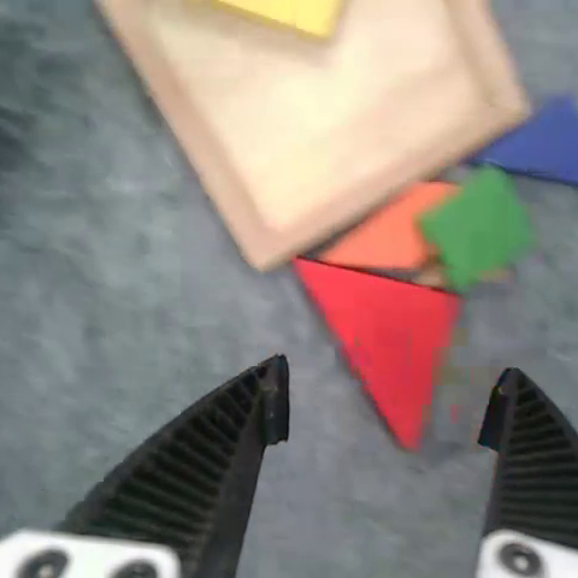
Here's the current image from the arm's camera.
**Question:** If you cut the photo in half but wanted to keep the red triangle, which half would you throw away, right or left?
A: left
B: right
**Answer:** A: left

**Question:** From the viewpoint of someone looking out from the camera, is the green square on their left or right?
A: left
B: right
**Answer:** B: right

**Question:** For a loop over y counting down from height-1 in top-left-origin pixel coordinates, which is reached first, the green square or the red triangle?
A: the green square
B: the red triangle
**Answer:** B: the red triangle

**Question:** Would nudging the camera leftward bring the green square closer to the middle of the view?
A: no
B: yes
**Answer:** A: no

**Question:** To remove the red triangle from the shot by discarding one half, right or left, which half goes?
A: left
B: right
**Answer:** B: right

